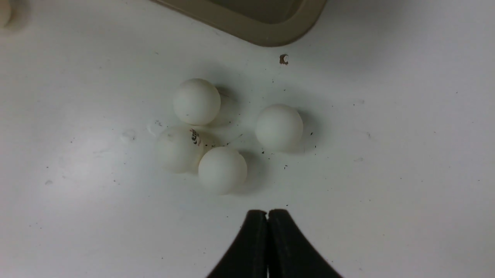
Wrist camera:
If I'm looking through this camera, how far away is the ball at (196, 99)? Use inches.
11.1 in.

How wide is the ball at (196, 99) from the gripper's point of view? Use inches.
1.5 in.

